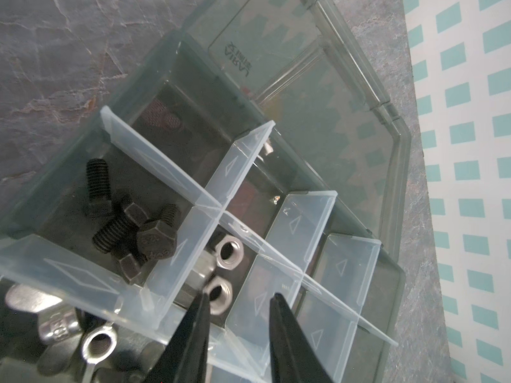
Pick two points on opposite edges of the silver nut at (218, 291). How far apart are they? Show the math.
Actual span ~ 2.6 cm
Opposite edges: (214, 278), (225, 311)
Span in the image = sqrt((225 - 214)**2 + (311 - 278)**2) = 35 px
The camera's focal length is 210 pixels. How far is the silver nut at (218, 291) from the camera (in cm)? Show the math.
Distance = focal length * actual span / span in the image = 210 * 2.6 / 35 = 15.6 cm
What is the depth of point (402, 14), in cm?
36.1
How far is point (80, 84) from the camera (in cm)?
13.7
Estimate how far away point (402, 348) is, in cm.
30.8
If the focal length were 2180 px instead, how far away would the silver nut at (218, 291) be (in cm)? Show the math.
Distance = focal length * actual span / span in the image = 2180 * 2.6 / 35 = 161.9 cm
